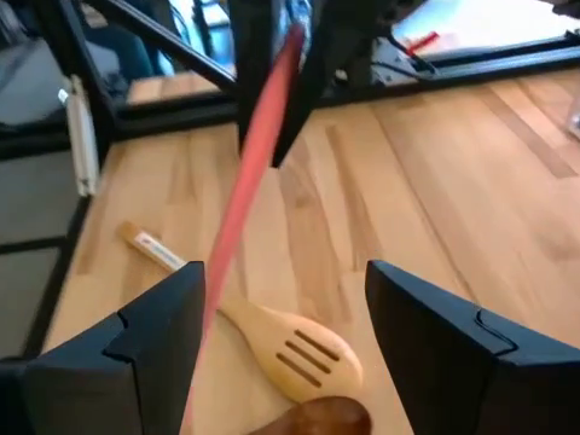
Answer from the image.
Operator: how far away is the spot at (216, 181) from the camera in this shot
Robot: around 47.1cm
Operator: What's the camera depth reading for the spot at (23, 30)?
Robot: around 306.8cm
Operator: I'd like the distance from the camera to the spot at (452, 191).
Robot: around 42.5cm
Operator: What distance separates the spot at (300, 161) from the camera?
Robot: around 48.4cm
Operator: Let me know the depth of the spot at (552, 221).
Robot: around 38.7cm
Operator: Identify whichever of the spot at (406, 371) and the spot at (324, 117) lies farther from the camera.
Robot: the spot at (324, 117)
